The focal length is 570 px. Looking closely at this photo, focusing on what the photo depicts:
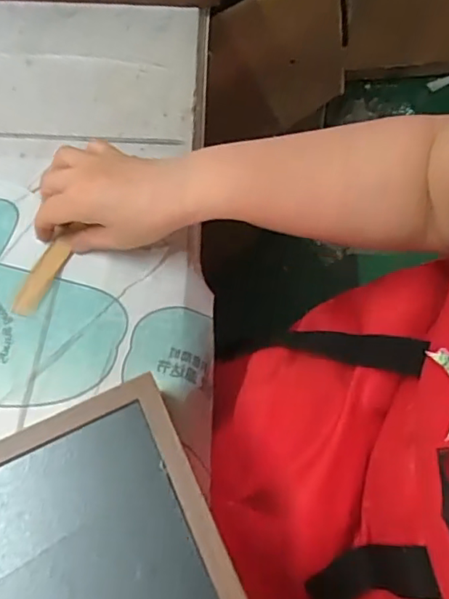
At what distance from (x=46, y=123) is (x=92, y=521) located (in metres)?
0.347

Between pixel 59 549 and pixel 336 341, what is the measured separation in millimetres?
269

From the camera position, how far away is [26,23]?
1.908ft

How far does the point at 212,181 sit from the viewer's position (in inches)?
15.06

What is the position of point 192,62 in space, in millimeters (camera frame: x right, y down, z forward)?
(-32, -230, 536)

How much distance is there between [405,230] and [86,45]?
36.8cm

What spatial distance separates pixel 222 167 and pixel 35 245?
6.89 inches

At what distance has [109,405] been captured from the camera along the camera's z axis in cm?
35.6

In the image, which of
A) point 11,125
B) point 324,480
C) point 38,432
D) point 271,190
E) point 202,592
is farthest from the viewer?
point 11,125

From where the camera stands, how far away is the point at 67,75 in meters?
0.542

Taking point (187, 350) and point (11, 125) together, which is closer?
point (187, 350)

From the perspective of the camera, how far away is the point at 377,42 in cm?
126.5

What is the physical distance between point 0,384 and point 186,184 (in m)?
0.192

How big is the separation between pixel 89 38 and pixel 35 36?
58mm

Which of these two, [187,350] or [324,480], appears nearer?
[187,350]

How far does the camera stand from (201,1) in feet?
1.868

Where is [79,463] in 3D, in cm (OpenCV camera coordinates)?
(-8.4, 9.5, 34.4)

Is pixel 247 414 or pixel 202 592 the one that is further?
pixel 247 414

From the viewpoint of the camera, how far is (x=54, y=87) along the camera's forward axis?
0.537 m

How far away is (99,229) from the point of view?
41.1 cm

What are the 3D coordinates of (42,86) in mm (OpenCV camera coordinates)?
(-176, -206, 538)

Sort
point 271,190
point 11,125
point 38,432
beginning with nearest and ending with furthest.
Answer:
point 38,432
point 271,190
point 11,125

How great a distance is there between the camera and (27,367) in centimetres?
41.5
